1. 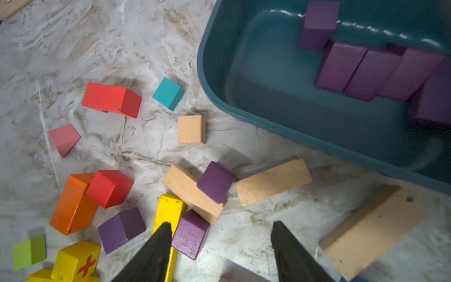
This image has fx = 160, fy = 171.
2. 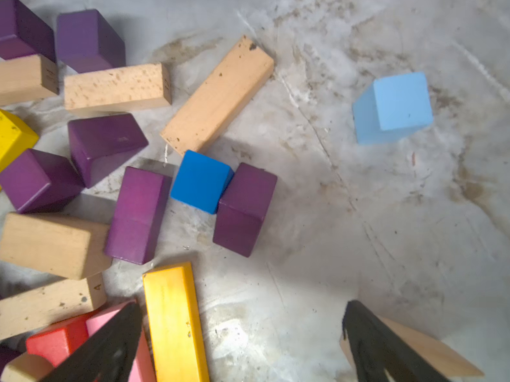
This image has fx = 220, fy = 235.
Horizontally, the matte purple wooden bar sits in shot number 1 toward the right.
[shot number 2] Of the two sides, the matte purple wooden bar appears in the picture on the left.
